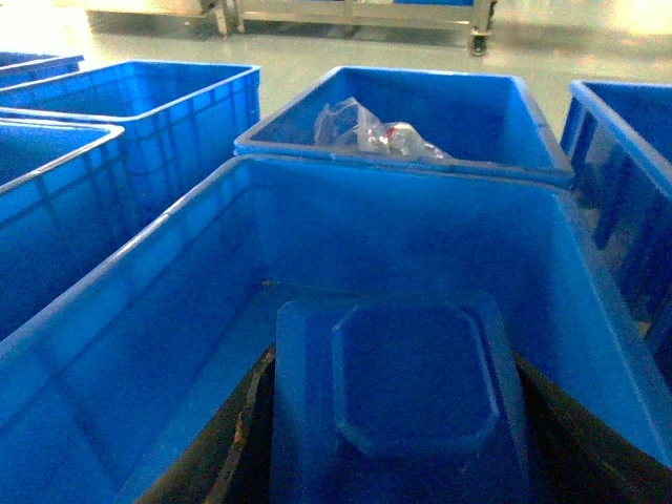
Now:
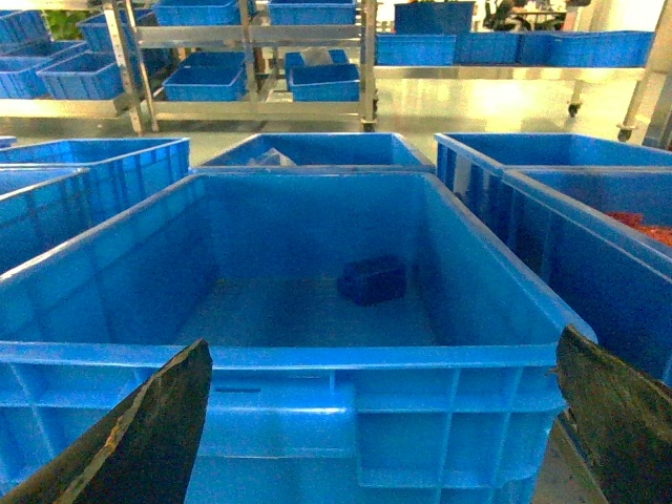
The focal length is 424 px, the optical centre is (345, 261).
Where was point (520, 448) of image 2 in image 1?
out of view
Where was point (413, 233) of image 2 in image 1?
[523, 269]
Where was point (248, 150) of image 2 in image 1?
[323, 93]
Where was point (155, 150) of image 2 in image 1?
[215, 89]
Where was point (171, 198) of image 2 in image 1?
[195, 210]
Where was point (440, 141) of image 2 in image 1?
[576, 95]
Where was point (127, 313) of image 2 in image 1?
[115, 395]
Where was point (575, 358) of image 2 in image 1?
on the gripper
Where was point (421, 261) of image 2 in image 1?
[528, 319]
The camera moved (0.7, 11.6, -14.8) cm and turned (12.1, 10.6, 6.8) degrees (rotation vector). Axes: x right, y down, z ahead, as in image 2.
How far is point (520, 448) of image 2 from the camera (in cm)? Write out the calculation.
In image 1: out of view, so can't triangulate
Depth by eye ≈ 20.3 cm
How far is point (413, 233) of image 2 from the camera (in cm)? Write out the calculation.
In image 1: (523, 269)
Lens distortion: small
With the camera's turn undone = (523, 269) rotated by (-12.1, -10.6, -6.8) degrees = (444, 341)
Parallax in y = 341 − 233 = 108 px
Pixels from centre = 341 − 261 = 80 px
Depth = (focal length × move down − pixels from centre × move ahead) ÷ parallax = (424 × 11.6 − 80 × (-14.8)) ÷ 108 = (4918.4 − (-1184)) ÷ 108 = 6102.4 ÷ 108 = 56.5 cm
